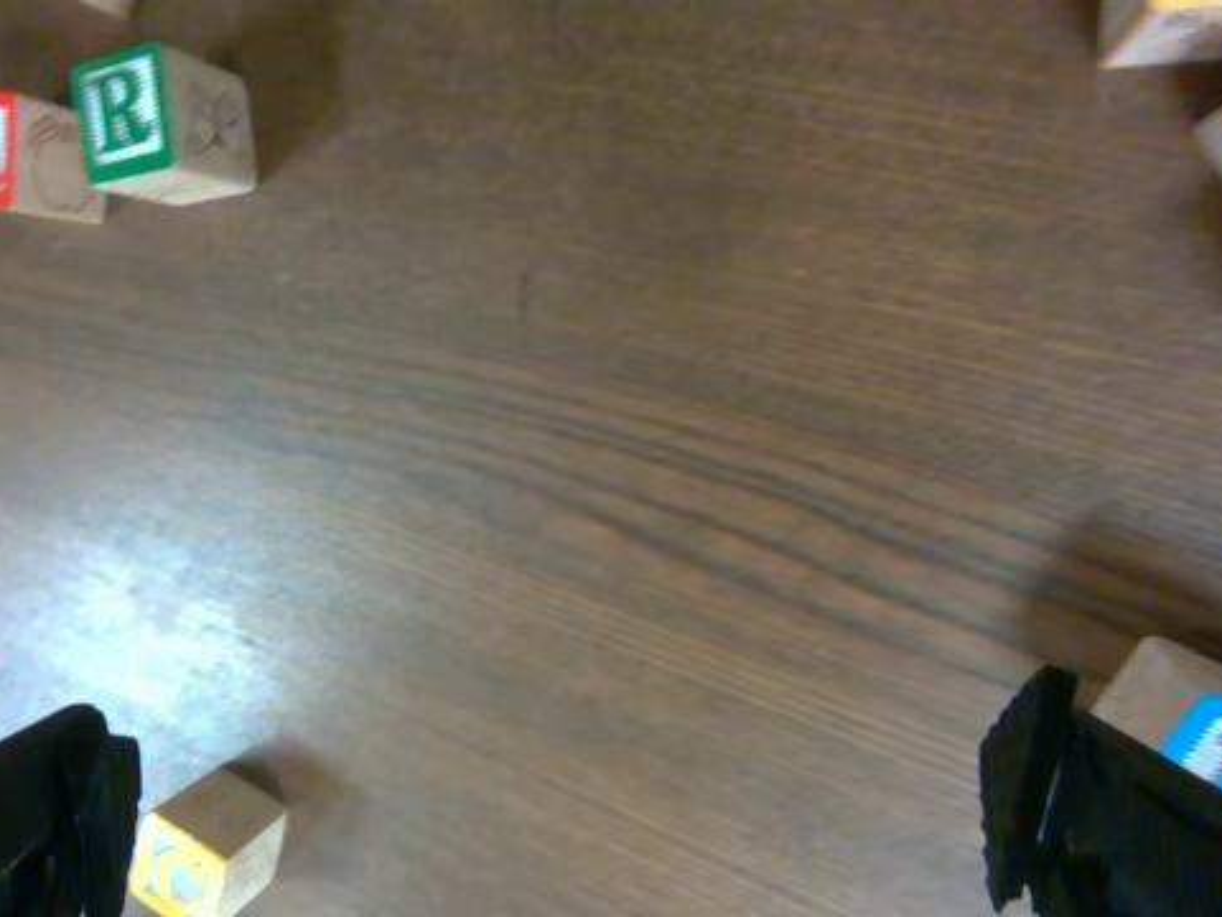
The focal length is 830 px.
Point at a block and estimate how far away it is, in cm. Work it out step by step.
Location: (166, 136)
Opposite edges: (81, 138), (247, 111)
Span in the image = √((247 − 81)² + (138 − 111)²) = 168 px
Actual span ≈ 4.2 cm
Distance from the camera = focal length × actual span / span in the image = 830 × 4.2 / 168 = 20.8 cm
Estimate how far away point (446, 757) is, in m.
0.230
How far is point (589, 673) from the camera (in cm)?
21.1
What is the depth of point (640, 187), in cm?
18.9
